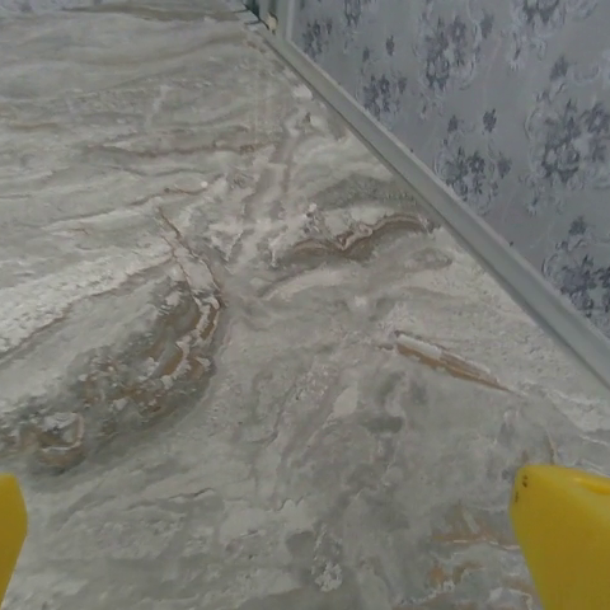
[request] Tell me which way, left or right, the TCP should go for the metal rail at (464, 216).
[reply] right
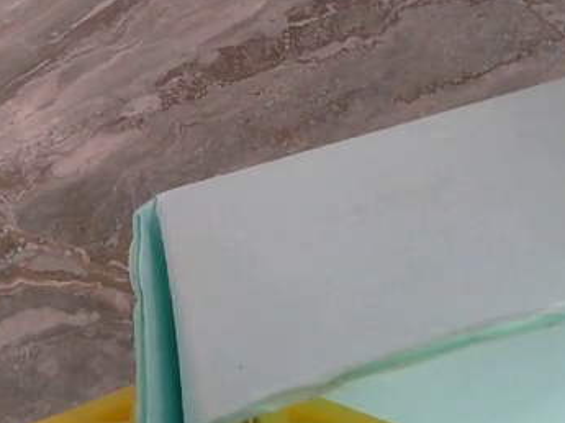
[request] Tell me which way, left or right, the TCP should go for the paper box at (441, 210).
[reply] right
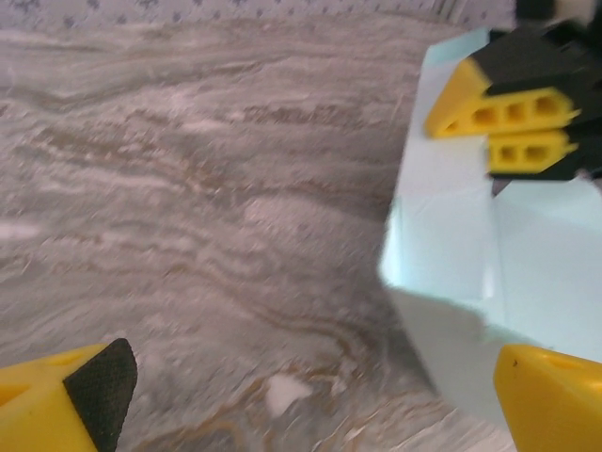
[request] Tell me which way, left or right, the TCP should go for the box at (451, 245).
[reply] right
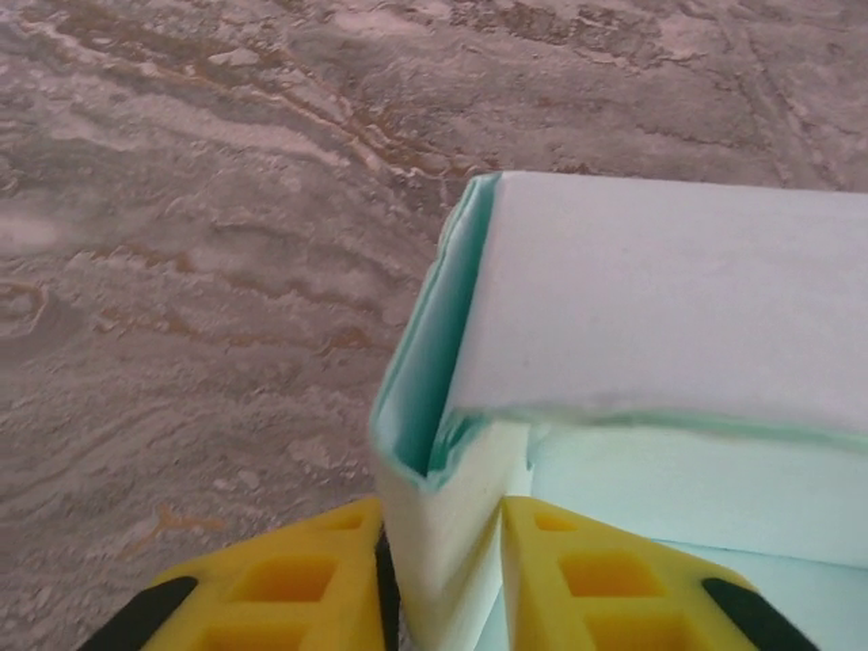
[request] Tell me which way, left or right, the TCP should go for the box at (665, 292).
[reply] right
